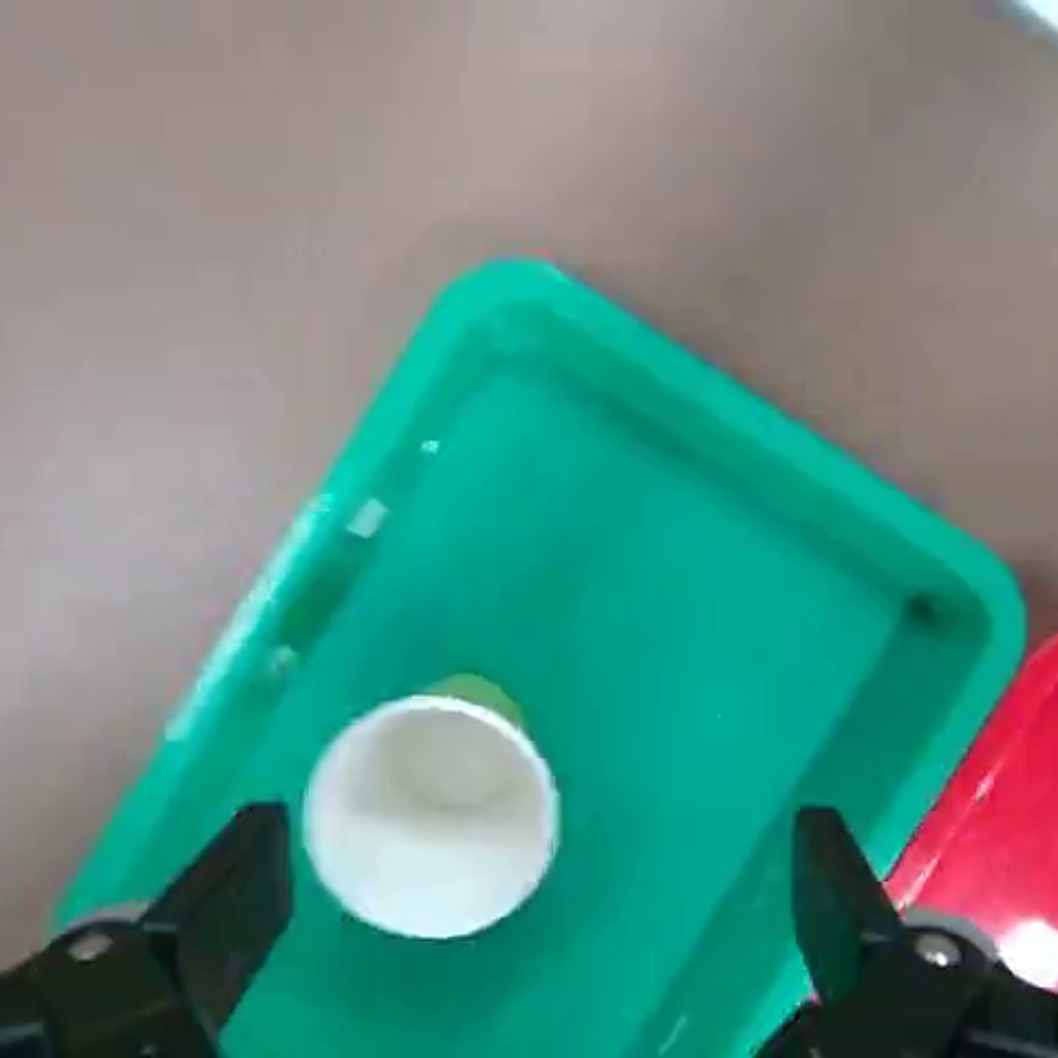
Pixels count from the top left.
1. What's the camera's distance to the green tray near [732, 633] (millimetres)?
about 356 mm
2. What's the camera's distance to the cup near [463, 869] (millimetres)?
about 263 mm
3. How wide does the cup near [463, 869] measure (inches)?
about 3.0 in
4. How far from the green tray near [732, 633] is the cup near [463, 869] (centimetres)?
about 14.9 cm
